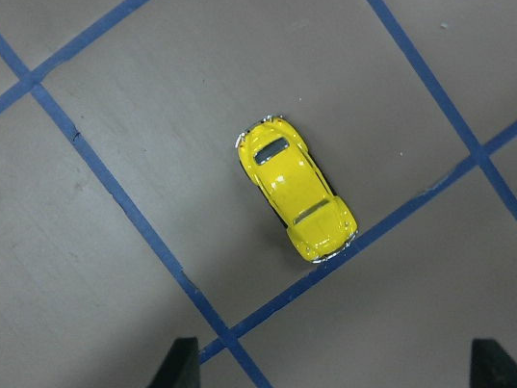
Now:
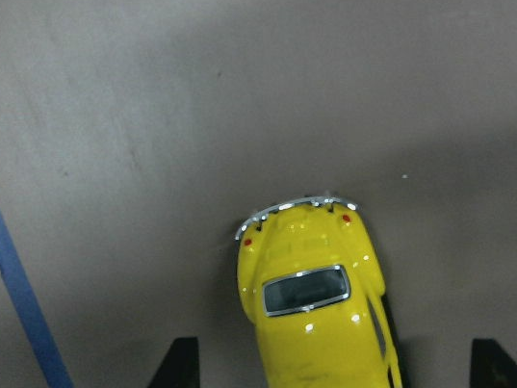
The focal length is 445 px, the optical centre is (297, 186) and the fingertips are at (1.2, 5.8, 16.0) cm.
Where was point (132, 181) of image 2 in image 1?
[177, 142]
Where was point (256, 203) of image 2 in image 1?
[239, 130]
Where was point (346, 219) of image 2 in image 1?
[279, 121]
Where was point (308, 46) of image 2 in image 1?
[239, 56]
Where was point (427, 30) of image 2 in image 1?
[287, 33]
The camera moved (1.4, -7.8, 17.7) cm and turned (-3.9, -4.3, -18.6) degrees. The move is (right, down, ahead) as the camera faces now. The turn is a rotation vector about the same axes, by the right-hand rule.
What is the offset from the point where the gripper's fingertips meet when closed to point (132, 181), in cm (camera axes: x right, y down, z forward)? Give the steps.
Match in image 1: (177, 142)
Lens distortion: small
Without the rotation = (177, 142) rotated by (3.9, 4.3, 18.6) degrees = (235, 82)
Disparity in x = 235 - 132 = 103 px
Pixels from centre = 235 - 297 = -62 px
Depth = (focal length · move right - pixels from centre · move ahead) / disparity = (445 · 1.4 - (-62) · 17.7) / 103 = (623 - (-1097.4)) / 103 = 1720.4 / 103 = 16.7 cm
Right of the camera = (x - centre x) · depth / focal length = (132 - 297) · 16.7 / 445 = -6.2 cm
Down from the camera = (y - centre y) · depth / focal length = (181 - 186) · 16.7 / 445 = -0.2 cm
Offset = (right, down, depth) - fingertips = (-6.2, -0.2, 16.7) - (1.2, 5.8, 16.0) = (-7.4, -6.0, 0.7) cm
If I closed now, would that point be between the fingertips? no
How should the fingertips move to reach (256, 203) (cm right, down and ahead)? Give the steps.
Match in image 1: (239, 130)
Lens distortion: small
Without the rotation = (239, 130) rotated by (3.9, 4.3, 18.6) degrees = (298, 89)
Disparity in y = 89 - 203 = -114 px
Pixels from centre = 89 - 186 = -97 px
Depth = (focal length · move down - pixels from centre · move ahead) / disparity = (445 · (-7.8) - (-97) · 17.7) / (-114) = (-3471 - (-1716.9)) / (-114) = -1754.1 / (-114) = 15.4 cm
Right of the camera = (x - centre x) · depth / focal length = (256 - 297) · 15.4 / 445 = -1.4 cm
Down from the camera = (y - centre y) · depth / focal length = (203 - 186) · 15.4 / 445 = 0.6 cm
Offset = (right, down, depth) - fingertips = (-1.4, 0.6, 15.4) - (1.2, 5.8, 16.0) = (-2.6, -5.2, -0.6) cm
If I closed now, would that point be between the fingertips? no
